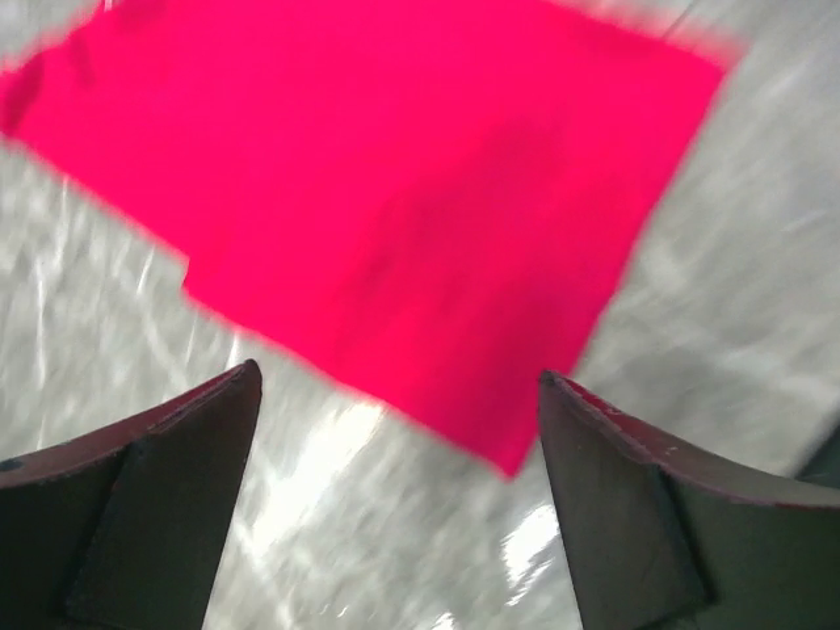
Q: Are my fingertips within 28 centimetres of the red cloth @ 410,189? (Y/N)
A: Y.
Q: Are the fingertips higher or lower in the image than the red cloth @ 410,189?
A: Lower.
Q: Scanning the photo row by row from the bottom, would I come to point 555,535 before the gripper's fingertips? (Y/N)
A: Y.
